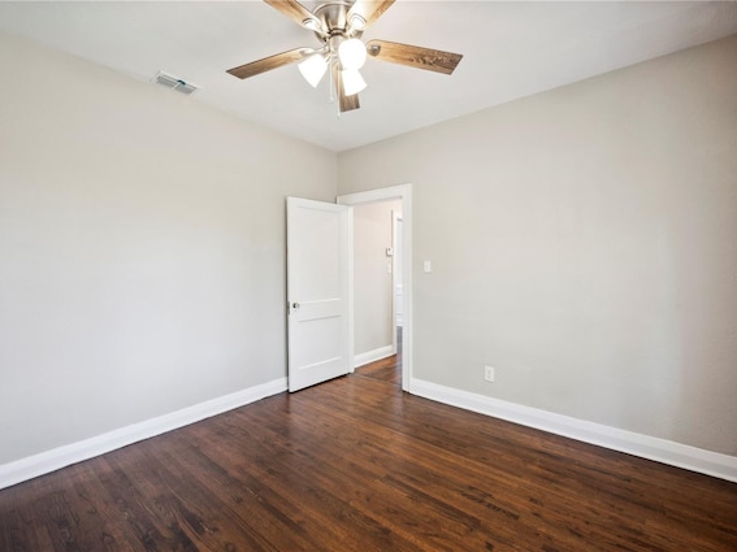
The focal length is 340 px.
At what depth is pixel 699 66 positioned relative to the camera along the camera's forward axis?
220 centimetres

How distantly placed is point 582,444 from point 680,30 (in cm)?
278

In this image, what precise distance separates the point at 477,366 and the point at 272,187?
2676mm

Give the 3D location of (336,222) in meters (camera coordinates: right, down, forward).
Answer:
(-0.38, -0.63, 4.04)

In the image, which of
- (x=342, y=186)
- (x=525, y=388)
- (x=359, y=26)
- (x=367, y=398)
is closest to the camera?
(x=359, y=26)

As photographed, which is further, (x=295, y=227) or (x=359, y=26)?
(x=295, y=227)

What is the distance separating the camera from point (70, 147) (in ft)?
7.52

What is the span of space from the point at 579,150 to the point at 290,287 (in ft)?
9.26

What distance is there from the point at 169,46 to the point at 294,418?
2.91 m

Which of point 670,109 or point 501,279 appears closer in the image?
point 670,109

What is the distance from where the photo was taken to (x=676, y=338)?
2290mm

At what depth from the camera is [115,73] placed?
2474 millimetres

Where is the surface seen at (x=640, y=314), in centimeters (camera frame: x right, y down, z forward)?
(189, 27, 241)

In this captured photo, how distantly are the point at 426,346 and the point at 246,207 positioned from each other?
226cm

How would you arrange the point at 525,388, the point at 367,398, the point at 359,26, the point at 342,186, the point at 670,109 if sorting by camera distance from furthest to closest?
1. the point at 342,186
2. the point at 367,398
3. the point at 525,388
4. the point at 670,109
5. the point at 359,26

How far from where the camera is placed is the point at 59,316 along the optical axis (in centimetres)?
225

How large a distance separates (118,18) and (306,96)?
1.26 meters

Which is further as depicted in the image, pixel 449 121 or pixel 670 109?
pixel 449 121

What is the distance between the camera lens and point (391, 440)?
8.59 ft

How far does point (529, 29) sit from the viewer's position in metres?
2.06

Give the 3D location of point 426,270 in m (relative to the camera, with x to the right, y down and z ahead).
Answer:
(0.59, -0.05, 3.47)

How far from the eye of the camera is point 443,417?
3032 millimetres

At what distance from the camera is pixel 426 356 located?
3485 mm
